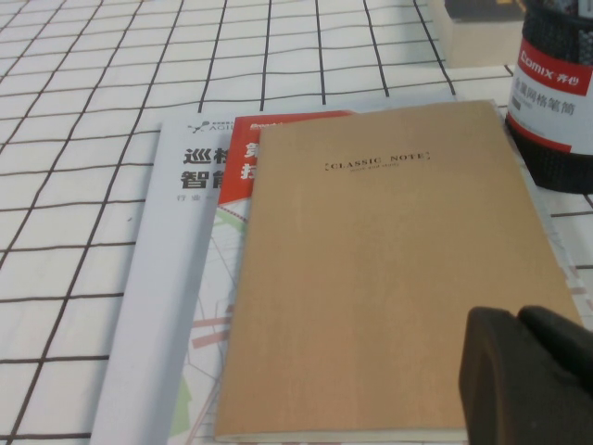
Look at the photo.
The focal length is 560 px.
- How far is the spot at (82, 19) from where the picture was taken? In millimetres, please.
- 616 millimetres.
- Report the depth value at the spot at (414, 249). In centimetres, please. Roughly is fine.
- 27 centimetres.
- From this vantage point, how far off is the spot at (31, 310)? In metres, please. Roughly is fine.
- 0.31 metres.
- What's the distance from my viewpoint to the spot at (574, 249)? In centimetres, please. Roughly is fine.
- 29 centimetres.
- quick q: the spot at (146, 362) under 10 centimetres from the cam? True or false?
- False.
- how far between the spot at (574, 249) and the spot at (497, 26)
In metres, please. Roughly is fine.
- 0.20 metres.
